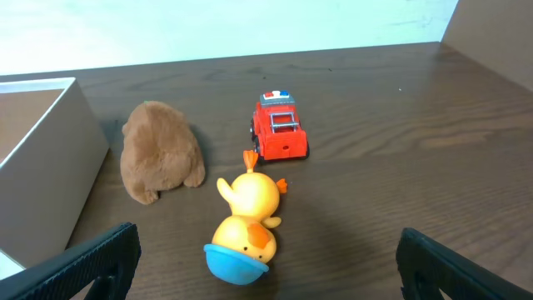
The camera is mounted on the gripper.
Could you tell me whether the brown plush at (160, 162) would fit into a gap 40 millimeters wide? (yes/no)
no
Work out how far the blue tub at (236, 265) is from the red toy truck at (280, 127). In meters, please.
0.158 meters
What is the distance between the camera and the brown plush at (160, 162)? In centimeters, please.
27.6 centimeters
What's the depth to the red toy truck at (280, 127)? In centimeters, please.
30.6 centimeters
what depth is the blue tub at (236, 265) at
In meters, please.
0.202 meters
